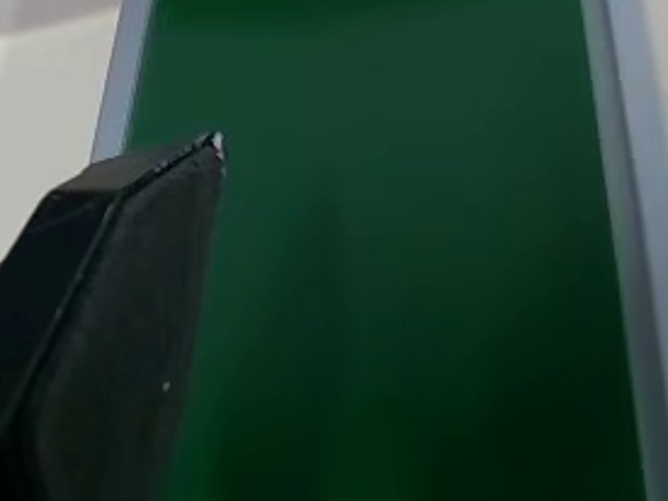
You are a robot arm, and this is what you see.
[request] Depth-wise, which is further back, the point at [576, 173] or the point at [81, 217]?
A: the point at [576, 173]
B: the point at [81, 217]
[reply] A
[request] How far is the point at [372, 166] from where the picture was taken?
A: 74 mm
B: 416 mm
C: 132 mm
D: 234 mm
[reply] C
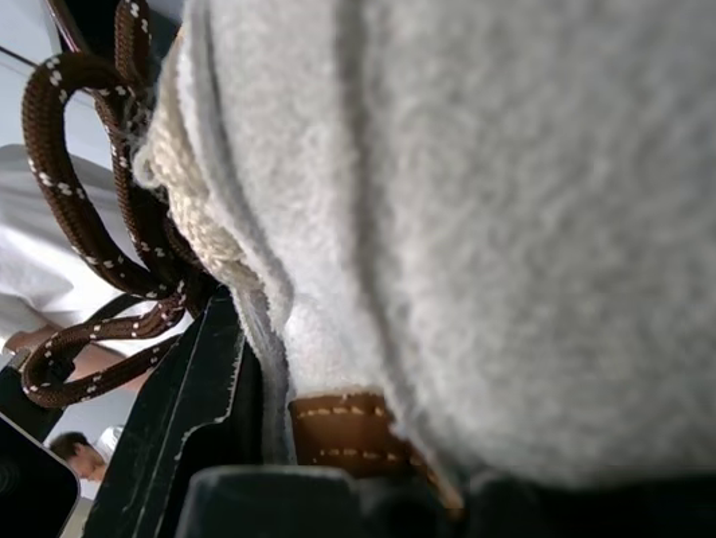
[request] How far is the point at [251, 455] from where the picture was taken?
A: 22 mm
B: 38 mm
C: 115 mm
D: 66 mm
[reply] D
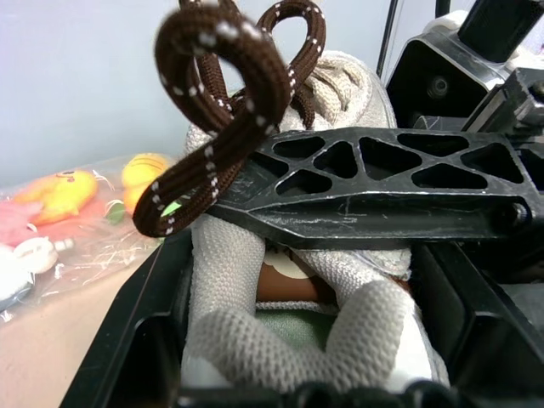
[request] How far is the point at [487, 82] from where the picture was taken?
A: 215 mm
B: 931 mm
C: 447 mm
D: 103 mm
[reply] D
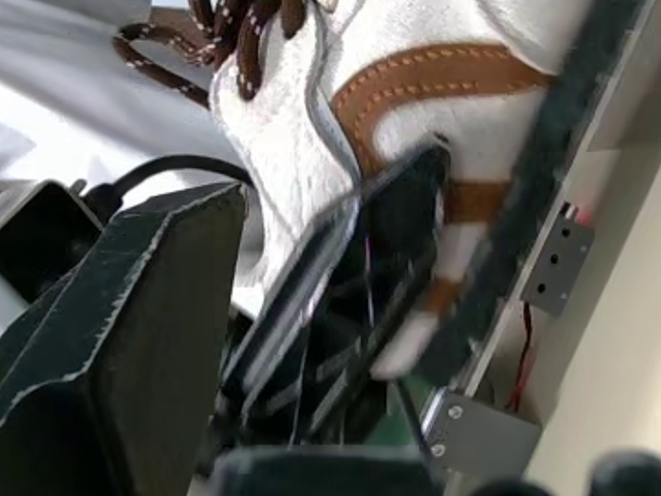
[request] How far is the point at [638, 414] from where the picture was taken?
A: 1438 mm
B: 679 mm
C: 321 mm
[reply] C
